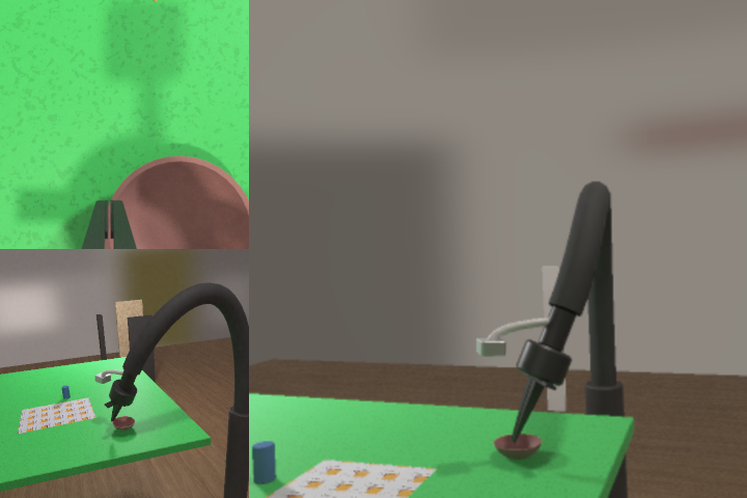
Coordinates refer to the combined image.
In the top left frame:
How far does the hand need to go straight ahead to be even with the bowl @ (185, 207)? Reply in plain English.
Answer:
The gripper's remaining advance to be level with the bowl @ (185, 207) is 2.6 centimetres.
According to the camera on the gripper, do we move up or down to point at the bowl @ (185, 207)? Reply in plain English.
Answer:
Seen from the hand camera, aiming at the bowl @ (185, 207) calls for a shift down.
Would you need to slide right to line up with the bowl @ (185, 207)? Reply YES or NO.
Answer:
YES
